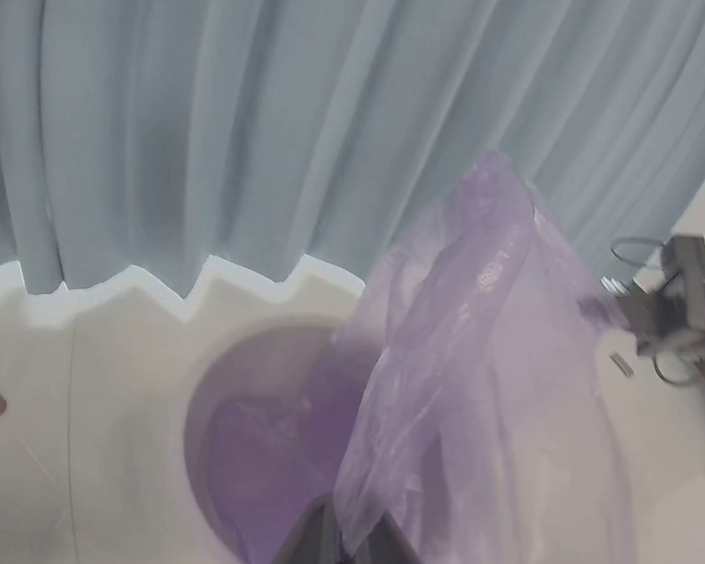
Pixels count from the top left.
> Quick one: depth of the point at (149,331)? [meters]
0.484
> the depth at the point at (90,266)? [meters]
0.451
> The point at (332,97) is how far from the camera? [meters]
0.467
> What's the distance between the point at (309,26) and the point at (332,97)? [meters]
0.112
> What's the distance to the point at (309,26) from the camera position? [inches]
16.4
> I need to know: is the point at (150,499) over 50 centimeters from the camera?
No
